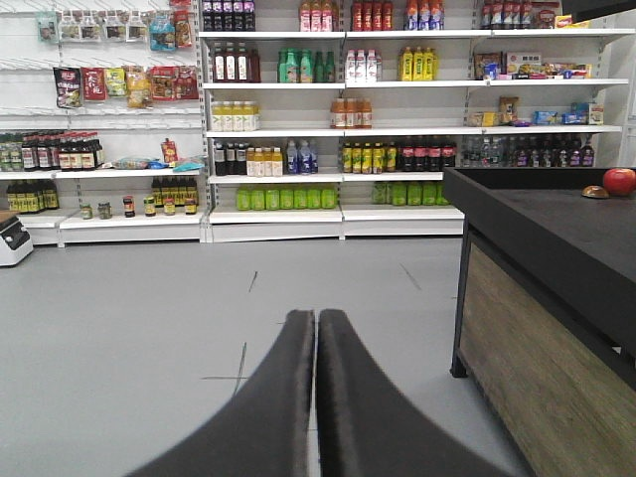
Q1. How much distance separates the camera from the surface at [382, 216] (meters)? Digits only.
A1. 3.23

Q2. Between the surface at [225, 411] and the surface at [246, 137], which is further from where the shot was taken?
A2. surface at [246, 137]

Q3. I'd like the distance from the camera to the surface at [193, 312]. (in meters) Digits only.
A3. 2.23

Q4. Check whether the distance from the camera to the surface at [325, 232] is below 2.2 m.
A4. No.

